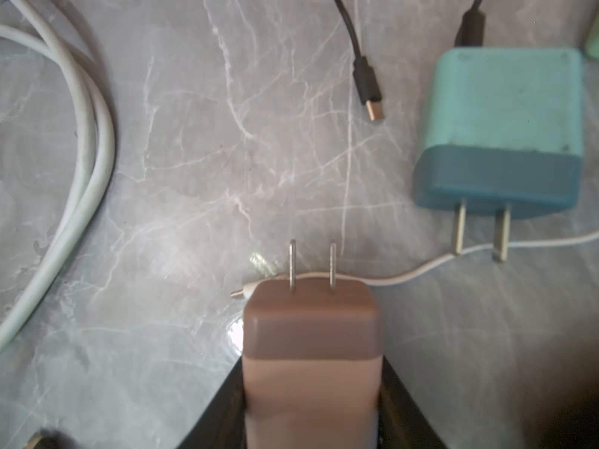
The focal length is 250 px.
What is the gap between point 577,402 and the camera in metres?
0.080

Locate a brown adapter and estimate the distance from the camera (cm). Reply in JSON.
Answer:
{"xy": [310, 333], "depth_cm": 7.0}

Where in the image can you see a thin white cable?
[408, 277]

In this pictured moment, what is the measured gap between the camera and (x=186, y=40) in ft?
0.441

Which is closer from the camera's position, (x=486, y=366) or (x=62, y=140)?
(x=486, y=366)

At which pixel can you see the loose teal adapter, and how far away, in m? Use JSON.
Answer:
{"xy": [501, 129], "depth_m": 0.069}

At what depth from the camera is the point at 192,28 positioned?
0.134 m

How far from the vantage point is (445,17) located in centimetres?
10.1

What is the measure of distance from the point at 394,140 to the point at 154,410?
0.509 ft

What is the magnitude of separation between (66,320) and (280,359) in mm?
133

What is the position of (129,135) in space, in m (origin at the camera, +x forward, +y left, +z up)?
(0.138, 0.090, 0.044)

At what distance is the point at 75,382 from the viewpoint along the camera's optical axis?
0.437ft

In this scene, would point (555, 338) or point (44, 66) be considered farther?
point (44, 66)

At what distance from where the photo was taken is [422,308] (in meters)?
0.095

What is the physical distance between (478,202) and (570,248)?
1.72 inches

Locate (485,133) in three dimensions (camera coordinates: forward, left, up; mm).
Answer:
(70, -54, 25)

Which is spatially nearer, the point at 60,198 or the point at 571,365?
the point at 571,365

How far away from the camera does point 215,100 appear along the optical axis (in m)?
0.127

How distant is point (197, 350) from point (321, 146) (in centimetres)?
10.2

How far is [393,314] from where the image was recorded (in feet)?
0.319
